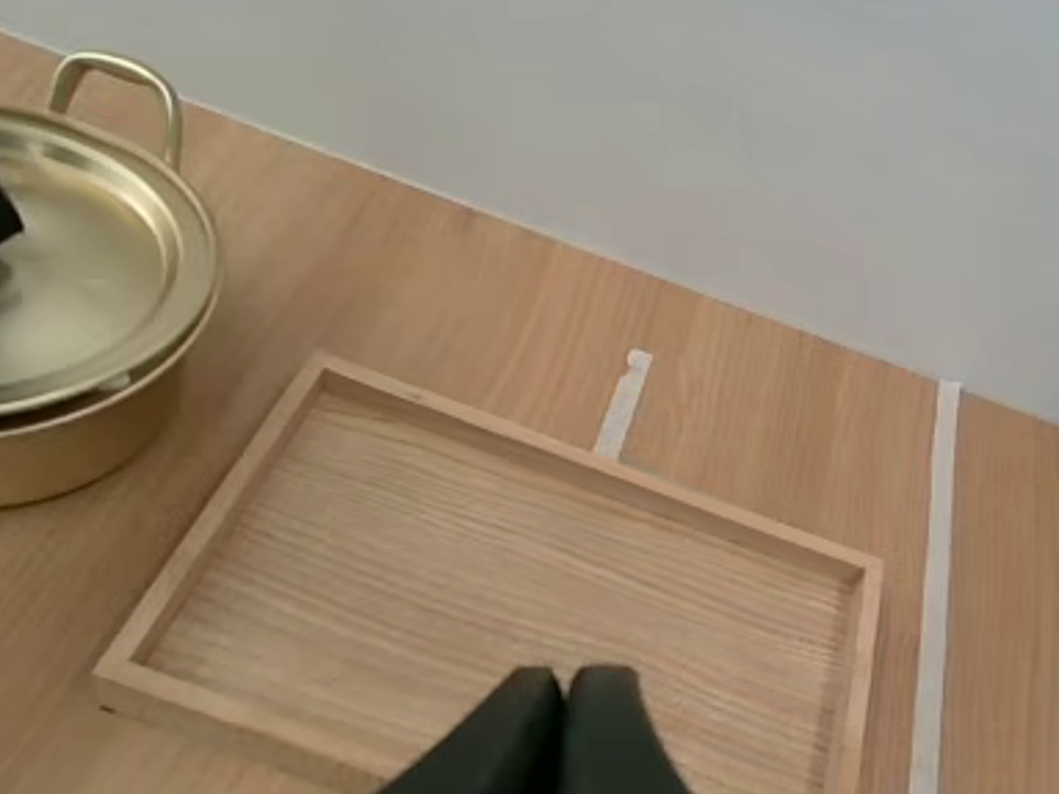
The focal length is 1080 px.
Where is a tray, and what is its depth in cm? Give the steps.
Location: (399, 549)
Edge pixels: (194, 523), (861, 759)
Apparent span = √((861 − 194)² + (759 − 523)²) = 708 px
Actual span ≈ 26.1 cm
Depth = focal length × actual span ÷ apparent span = 1080 × 26.1 ÷ 708 = 39.8 cm
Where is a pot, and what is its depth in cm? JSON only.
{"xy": [73, 322], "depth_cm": 37.2}
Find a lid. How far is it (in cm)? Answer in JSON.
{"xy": [106, 275], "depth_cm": 38.9}
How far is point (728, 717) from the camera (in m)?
0.42
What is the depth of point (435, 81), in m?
0.52
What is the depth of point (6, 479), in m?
0.37
